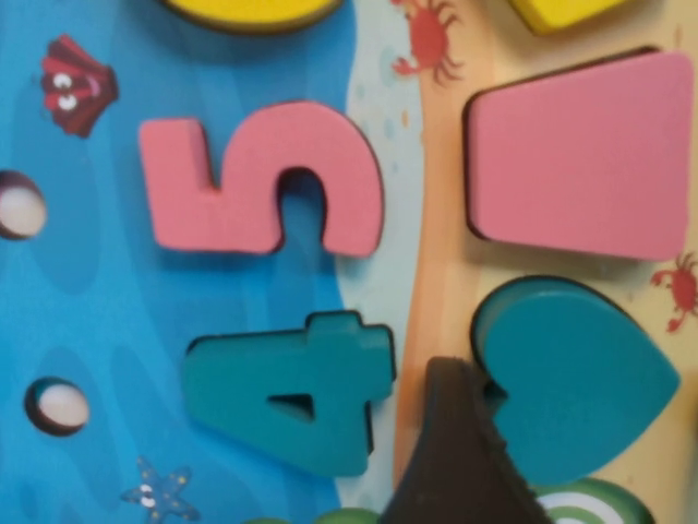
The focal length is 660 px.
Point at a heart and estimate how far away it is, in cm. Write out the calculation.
Pixel: (589, 372)
Opposite edges: (496, 289), (622, 451)
Size in pixels = √((622 − 496)² + (451 − 289)²) = 205 px
True size ≈ 3.7 cm
Distance from the camera = focal length × true size / size in pixels = 660 × 3.7 / 205 = 11.9 cm
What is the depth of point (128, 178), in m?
0.113
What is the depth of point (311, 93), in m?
0.109
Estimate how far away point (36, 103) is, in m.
0.111
